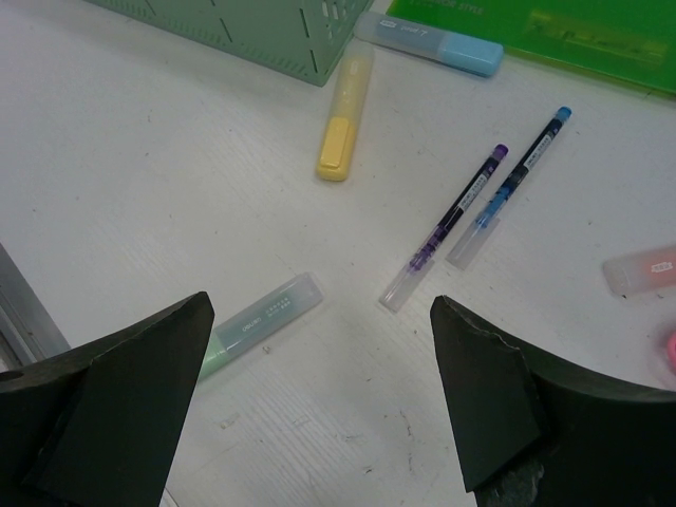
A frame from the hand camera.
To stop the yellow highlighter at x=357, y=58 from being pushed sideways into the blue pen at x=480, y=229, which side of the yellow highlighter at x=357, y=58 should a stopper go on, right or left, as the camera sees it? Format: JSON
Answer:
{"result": "right"}
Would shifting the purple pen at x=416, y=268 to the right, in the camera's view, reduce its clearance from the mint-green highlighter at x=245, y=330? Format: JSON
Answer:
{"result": "no"}
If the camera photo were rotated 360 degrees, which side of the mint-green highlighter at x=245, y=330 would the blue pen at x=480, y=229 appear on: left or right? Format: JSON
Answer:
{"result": "right"}
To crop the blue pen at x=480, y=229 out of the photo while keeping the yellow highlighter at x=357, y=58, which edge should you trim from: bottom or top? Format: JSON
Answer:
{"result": "bottom"}
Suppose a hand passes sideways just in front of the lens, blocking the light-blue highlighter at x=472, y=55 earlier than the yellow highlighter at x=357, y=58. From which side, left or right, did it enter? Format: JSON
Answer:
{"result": "right"}
